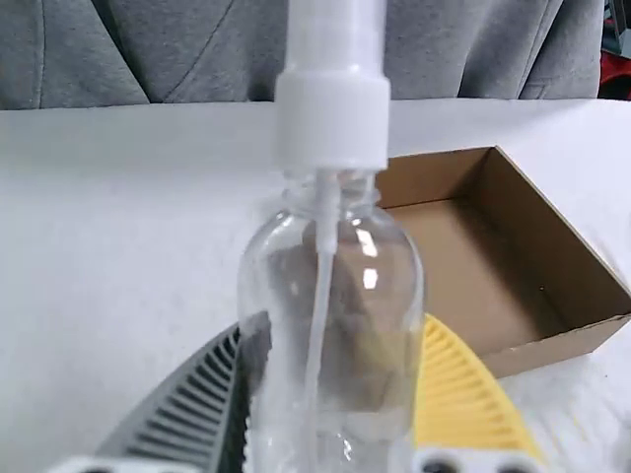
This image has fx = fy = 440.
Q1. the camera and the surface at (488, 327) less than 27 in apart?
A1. Yes.

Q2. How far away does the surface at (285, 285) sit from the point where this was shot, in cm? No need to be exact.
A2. 12 cm.

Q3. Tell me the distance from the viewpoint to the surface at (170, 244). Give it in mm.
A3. 313 mm.

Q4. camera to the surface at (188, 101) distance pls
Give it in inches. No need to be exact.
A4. 17 in.

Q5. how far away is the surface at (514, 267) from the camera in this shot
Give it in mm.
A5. 318 mm.

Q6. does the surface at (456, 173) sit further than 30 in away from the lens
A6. No.

